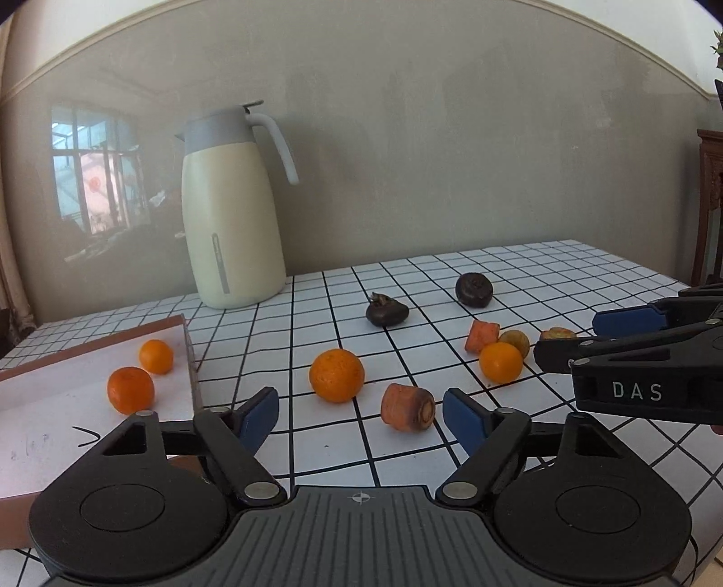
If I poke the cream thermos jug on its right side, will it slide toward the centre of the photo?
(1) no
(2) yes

1

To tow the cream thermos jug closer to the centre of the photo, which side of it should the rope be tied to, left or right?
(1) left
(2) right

2

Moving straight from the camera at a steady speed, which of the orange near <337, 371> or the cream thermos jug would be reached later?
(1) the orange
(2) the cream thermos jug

2

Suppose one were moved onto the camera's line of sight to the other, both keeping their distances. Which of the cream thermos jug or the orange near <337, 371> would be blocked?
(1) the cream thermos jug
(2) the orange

1

